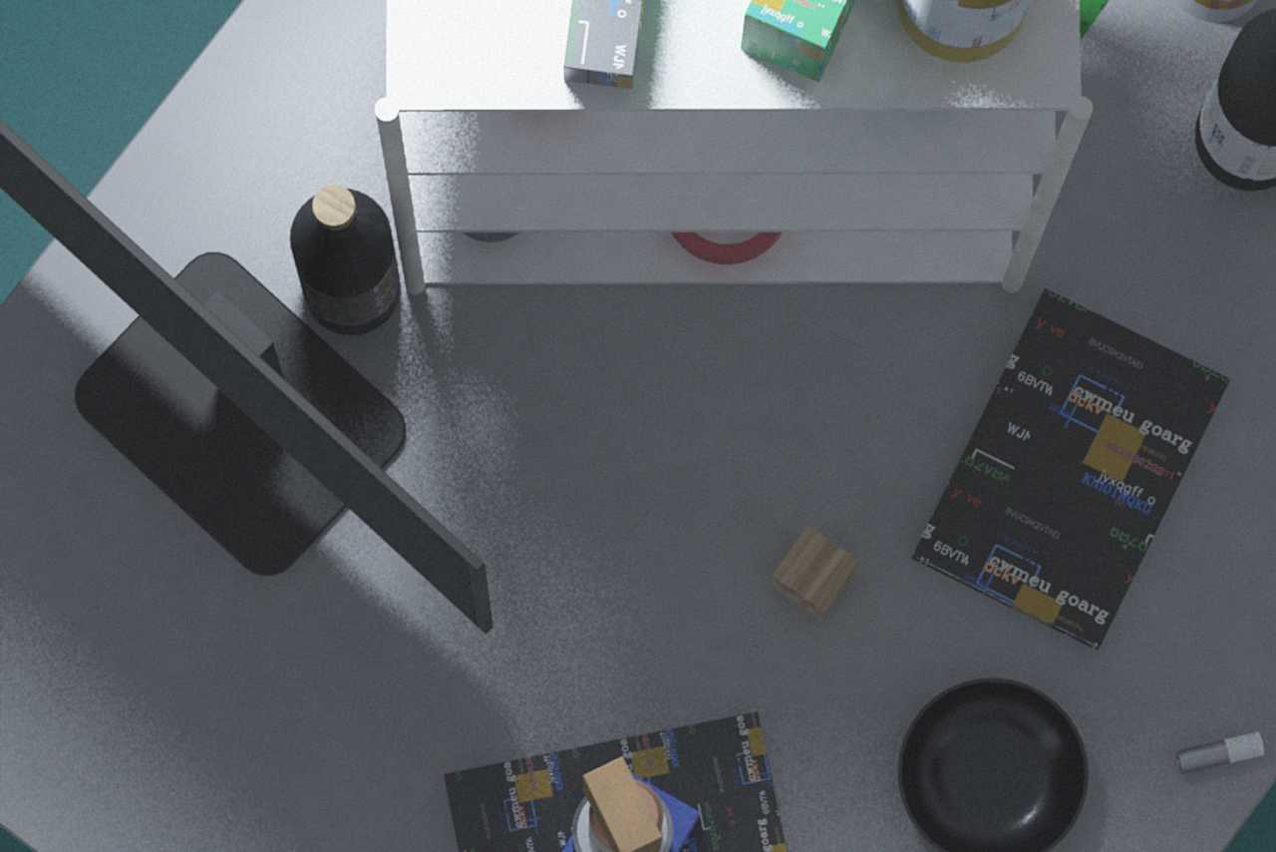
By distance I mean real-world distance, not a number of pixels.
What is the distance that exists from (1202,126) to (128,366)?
2.782ft

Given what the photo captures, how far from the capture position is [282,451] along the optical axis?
410.4cm

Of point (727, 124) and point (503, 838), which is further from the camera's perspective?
point (503, 838)

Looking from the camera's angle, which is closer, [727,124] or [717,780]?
[727,124]

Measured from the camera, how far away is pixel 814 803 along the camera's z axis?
4071 mm

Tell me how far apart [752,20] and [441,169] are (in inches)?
13.90

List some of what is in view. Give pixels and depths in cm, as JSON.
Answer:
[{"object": "block", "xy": [813, 572], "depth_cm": 405.4}, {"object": "bottle", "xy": [346, 260], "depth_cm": 391.8}]

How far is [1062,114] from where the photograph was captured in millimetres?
4165

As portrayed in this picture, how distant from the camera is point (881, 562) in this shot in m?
4.104

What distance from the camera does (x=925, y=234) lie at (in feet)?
13.579

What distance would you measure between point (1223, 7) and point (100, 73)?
1.271 metres

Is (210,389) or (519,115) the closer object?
(519,115)

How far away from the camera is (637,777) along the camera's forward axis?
4.021m

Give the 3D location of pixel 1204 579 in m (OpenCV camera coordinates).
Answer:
(0.436, 0.118, 4.104)

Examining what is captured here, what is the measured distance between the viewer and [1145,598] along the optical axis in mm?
4101

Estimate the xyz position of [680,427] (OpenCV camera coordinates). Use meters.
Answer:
(0.033, 0.001, 4.120)

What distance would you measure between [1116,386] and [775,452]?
0.267 meters

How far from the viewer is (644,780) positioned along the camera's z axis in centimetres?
406.0
